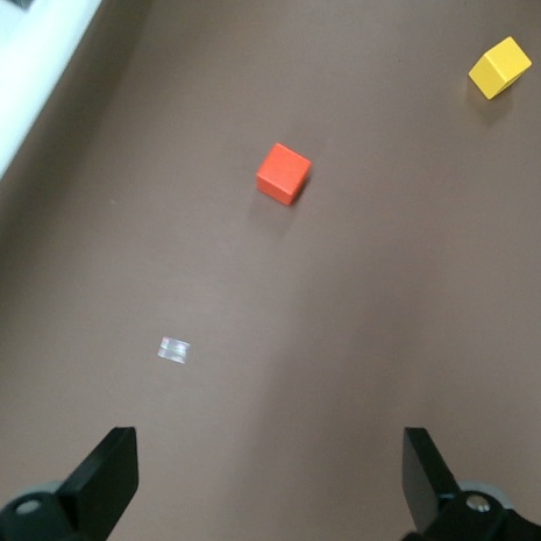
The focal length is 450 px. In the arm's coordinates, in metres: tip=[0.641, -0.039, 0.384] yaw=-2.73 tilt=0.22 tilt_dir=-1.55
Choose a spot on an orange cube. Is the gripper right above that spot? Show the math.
Orange cube: at (282, 173)
Going straight down, the gripper lands at: (265, 355)
Gap right in the picture ≈ 0.020 m
Gap up in the picture ≈ 0.214 m
Picture right, in the arm's axes = (cos(yaw), sin(yaw)) = (cos(-2.73), sin(-2.73)) = (-0.916, -0.400)
Picture up, in the arm's axes = (-sin(yaw), cos(yaw)) = (0.400, -0.916)
Move = gap right * picture right + gap up * picture up = 0.020 * (-0.916, -0.400) + 0.214 * (0.400, -0.916) = (0.067, -0.204) m
New position = tip + move = (0.641, -0.039) + (0.067, -0.204) = (0.708, -0.243) m
Distance to move = sqrt(0.067^2 + (-0.204)^2) = 0.215 m
Lined up (within 0.02 m)? 0.215 >= 0.02, so no
